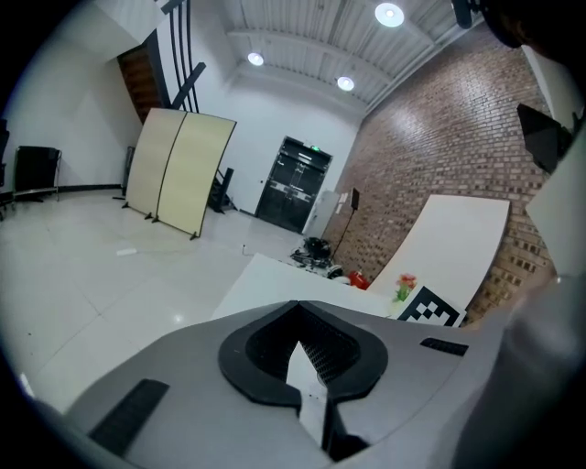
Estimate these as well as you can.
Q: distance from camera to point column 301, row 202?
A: Estimated at 527.9 cm.
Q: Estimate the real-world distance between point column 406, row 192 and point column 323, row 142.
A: Roughly 423.1 cm in a straight line.
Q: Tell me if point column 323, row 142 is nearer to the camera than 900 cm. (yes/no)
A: yes
